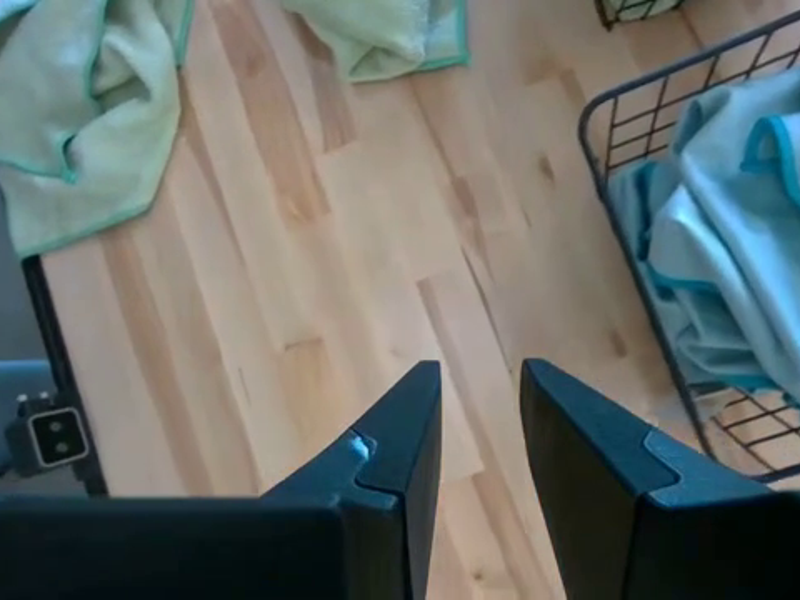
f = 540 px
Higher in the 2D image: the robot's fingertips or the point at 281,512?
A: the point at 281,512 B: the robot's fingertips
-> B
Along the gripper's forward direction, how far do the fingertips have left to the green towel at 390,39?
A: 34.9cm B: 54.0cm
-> A
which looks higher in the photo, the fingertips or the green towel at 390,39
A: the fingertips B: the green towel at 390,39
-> B
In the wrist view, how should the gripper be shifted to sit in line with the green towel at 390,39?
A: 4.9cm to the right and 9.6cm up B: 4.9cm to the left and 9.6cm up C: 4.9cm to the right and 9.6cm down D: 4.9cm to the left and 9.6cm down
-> B
